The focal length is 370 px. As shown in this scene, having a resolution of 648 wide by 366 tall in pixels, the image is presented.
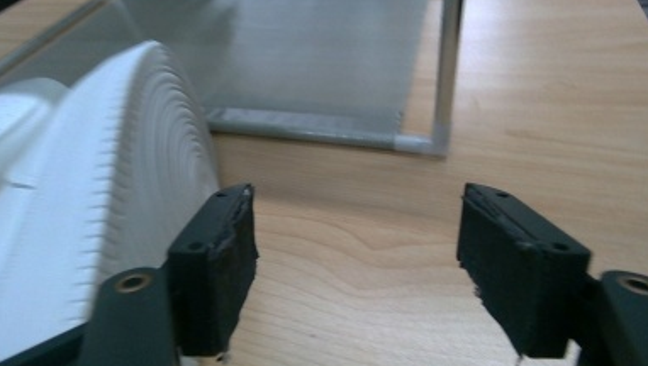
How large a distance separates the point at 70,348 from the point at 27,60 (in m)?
0.49

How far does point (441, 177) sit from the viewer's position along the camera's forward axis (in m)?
0.24

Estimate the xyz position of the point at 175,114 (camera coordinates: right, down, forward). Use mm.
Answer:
(-76, -35, 190)

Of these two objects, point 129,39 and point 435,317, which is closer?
point 435,317

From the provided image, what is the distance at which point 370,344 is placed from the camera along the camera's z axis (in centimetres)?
17.5

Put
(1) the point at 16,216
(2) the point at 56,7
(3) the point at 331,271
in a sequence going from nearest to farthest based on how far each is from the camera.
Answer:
1. (1) the point at 16,216
2. (3) the point at 331,271
3. (2) the point at 56,7

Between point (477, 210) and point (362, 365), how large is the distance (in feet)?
0.37

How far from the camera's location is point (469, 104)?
0.28m

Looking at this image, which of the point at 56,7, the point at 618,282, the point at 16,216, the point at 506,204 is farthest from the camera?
the point at 56,7

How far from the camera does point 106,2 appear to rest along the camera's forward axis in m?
0.50

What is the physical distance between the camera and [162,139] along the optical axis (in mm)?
170

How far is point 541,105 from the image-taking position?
26.7 cm

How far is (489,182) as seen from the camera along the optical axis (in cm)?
22.9

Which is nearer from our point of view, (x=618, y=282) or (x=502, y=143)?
(x=618, y=282)

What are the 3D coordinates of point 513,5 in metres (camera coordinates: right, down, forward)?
(0.186, -0.174, 0.362)

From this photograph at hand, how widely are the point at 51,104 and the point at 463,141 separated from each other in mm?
285

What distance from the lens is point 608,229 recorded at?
0.20 meters

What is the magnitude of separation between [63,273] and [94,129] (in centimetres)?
5.6

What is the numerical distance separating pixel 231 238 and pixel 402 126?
21.3cm

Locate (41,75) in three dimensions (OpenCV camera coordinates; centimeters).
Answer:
(-29.9, -11.4, 39.0)

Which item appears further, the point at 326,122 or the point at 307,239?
the point at 326,122

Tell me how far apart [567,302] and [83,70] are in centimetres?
45.6

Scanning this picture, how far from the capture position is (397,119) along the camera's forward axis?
0.895 ft
